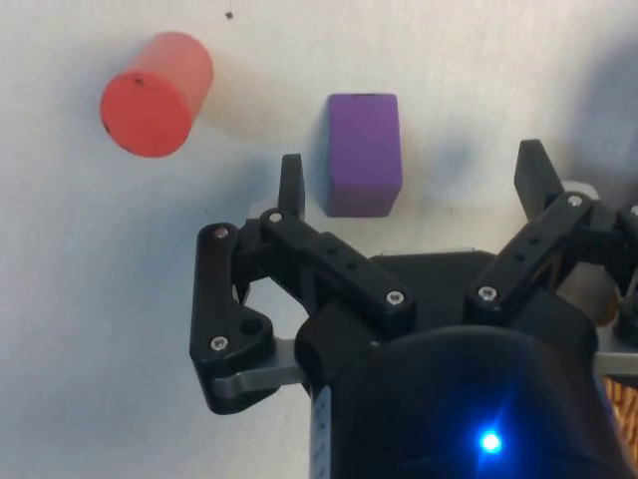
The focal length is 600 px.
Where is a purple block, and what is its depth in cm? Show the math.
Position in the image: (365, 152)
Opposite edges: (363, 94), (363, 217)
Size in pixels = 217 - 94 = 123 px
Actual size ~ 5.4 cm
Distance from the camera = focal length * actual size / size in pixels = 600 * 5.4 / 123 = 26.3 cm
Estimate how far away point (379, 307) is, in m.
0.133
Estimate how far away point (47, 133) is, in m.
0.258
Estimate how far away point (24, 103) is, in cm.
25.2
